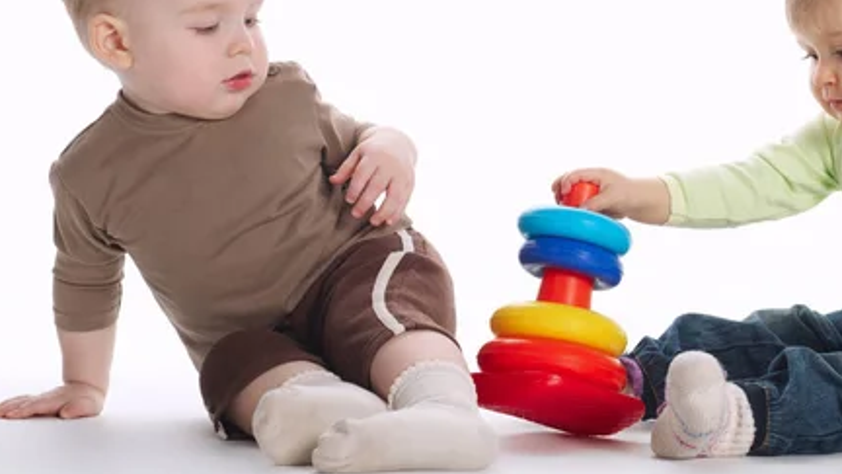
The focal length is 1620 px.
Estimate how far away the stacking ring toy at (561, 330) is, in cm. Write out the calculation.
Edge pixels: (575, 182), (596, 436)
Actual size: about 33.3 cm
Size in the image = sqrt((596 - 575)^2 + (436 - 182)^2) = 255 px
Distance = focal length * actual size / size in the image = 1620 * 33.3 / 255 = 211.6 cm
